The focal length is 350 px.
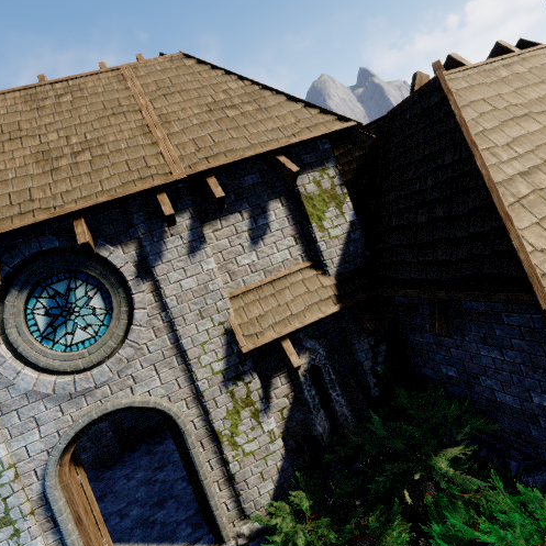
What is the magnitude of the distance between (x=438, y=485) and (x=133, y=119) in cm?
778

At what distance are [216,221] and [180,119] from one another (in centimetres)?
208

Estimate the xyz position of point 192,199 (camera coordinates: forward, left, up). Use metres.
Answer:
(6.11, 1.45, 1.32)

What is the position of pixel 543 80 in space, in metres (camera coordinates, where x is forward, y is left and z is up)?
(6.11, -4.52, 3.26)

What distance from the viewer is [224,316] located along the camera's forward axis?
6031 mm

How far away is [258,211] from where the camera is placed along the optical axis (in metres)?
6.48

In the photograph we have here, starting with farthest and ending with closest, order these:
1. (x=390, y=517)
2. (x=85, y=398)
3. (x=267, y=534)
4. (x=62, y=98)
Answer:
1. (x=62, y=98)
2. (x=267, y=534)
3. (x=85, y=398)
4. (x=390, y=517)

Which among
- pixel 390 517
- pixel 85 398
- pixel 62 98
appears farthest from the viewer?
pixel 62 98

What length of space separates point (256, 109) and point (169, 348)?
4.72 m

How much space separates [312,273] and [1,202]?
522 cm

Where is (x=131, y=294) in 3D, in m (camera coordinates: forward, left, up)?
(5.83, 2.43, -0.36)

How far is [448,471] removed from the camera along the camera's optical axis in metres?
4.94

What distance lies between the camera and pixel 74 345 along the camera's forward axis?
221 inches

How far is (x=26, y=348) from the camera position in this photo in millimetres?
5279

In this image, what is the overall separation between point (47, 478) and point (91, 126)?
5797 millimetres

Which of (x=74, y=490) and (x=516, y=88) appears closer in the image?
(x=74, y=490)

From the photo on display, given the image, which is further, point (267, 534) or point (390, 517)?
point (267, 534)

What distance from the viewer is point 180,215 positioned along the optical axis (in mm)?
5838

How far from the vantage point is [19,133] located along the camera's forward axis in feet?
19.3

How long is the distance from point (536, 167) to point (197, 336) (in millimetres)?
5484

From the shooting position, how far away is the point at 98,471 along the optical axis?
32.6 ft

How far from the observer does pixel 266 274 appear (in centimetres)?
650

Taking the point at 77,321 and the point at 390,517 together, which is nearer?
the point at 390,517
